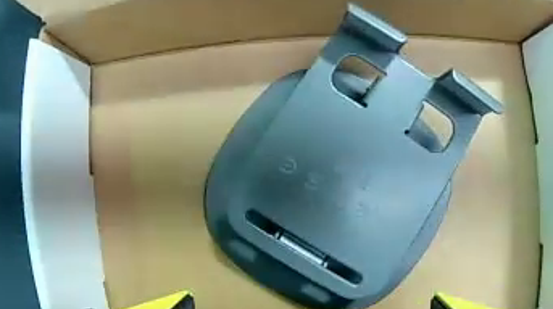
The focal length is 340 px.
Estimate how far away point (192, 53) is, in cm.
11.6
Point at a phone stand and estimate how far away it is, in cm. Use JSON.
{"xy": [336, 187], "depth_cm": 10.1}
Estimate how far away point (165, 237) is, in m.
0.117
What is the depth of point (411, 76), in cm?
10.0
